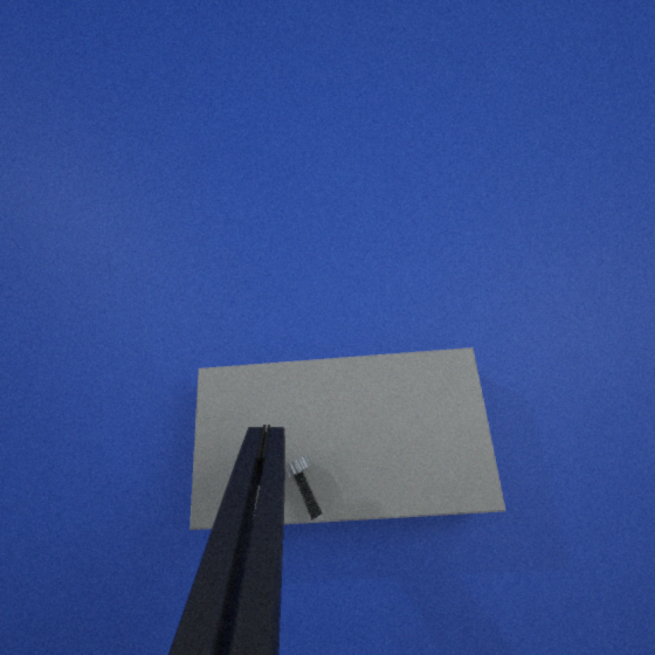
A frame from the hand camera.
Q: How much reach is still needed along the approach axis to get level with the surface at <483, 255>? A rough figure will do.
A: 11 centimeters
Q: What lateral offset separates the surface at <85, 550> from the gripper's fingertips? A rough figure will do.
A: 10 centimeters to the left
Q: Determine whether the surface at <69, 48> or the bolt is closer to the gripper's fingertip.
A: the bolt
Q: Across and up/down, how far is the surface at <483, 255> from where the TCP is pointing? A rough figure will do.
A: 12 centimeters to the right and 5 centimeters up
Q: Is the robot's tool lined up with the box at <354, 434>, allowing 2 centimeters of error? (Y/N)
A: N
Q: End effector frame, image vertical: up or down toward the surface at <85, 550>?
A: down
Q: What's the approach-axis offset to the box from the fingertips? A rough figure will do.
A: 2 centimeters
